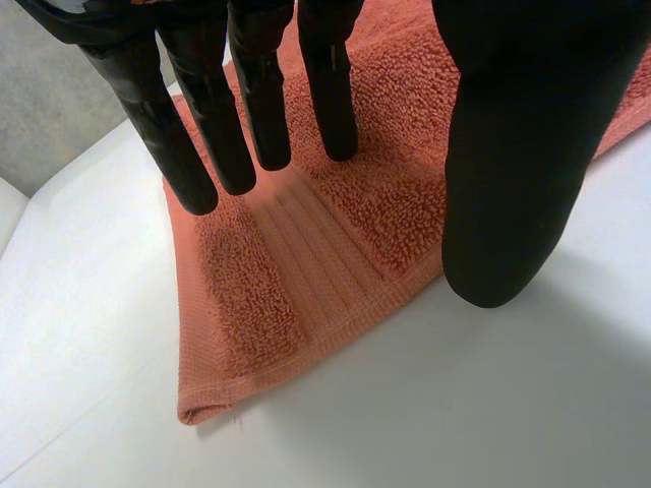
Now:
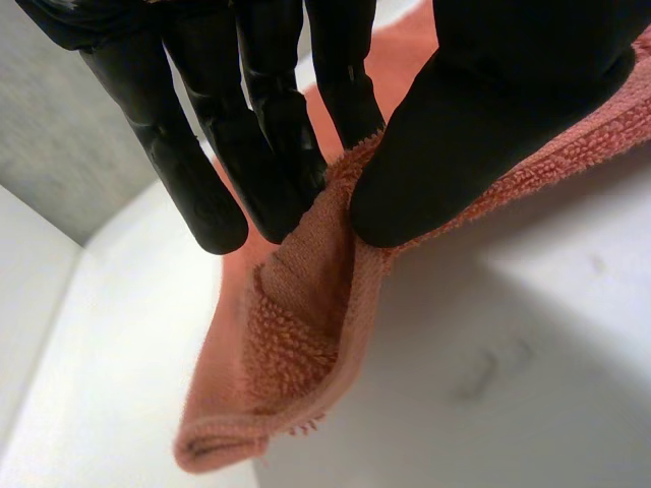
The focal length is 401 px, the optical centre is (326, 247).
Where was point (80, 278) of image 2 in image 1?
[25, 225]
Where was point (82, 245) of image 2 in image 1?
[28, 195]
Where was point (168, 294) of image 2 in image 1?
[108, 232]
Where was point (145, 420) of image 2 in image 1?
[78, 335]
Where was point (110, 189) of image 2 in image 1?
[58, 140]
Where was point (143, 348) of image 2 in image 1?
[81, 278]
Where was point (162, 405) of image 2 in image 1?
[94, 321]
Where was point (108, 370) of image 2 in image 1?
[47, 300]
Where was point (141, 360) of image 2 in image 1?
[79, 288]
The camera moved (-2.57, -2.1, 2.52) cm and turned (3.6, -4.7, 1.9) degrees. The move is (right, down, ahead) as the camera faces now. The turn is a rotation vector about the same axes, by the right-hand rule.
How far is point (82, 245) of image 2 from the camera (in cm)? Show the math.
Same point in image 1: (28, 195)
Lens distortion: small
With the camera's turn undone = (28, 195) rotated by (-3.6, 4.7, -1.9) degrees = (77, 231)
Disparity in y = 231 - 245 = -14 px
Pixels from centre = 231 - 247 = -16 px
Depth = (focal length × move down - pixels from centre × move ahead) / disparity = (401 × (-2.1) - (-16) × 2.52) / (-14) = (-842.1 - (-40.32)) / (-14) = -801.78 / (-14) = 57.3 cm
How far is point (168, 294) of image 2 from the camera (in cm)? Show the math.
Same point in image 1: (108, 232)
Lens distortion: small
With the camera's turn undone = (108, 232) rotated by (-3.6, 4.7, -1.9) degrees = (149, 264)
Disparity in y = 264 - 294 = -30 px
Pixels from centre = 264 - 247 = 17 px
Depth = (focal length × move down - pixels from centre × move ahead) / disparity = (401 × (-2.1) - 17 × 2.52) / (-30) = (-842.1 - 42.84) / (-30) = -884.94 / (-30) = 29.5 cm
